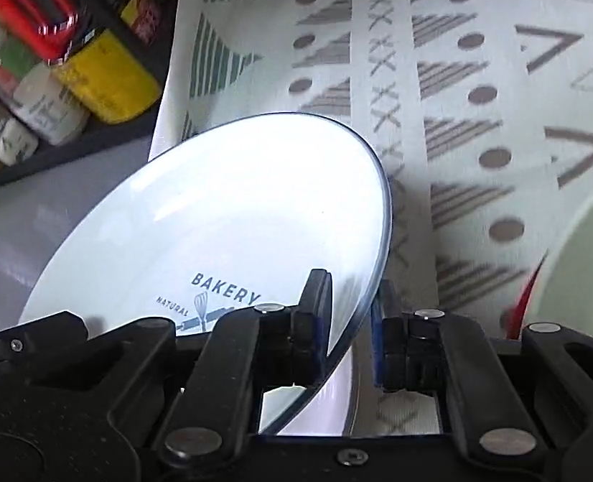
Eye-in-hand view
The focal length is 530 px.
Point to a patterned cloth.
column 586, row 59

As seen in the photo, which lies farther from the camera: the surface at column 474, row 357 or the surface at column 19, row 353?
My answer is the surface at column 19, row 353.

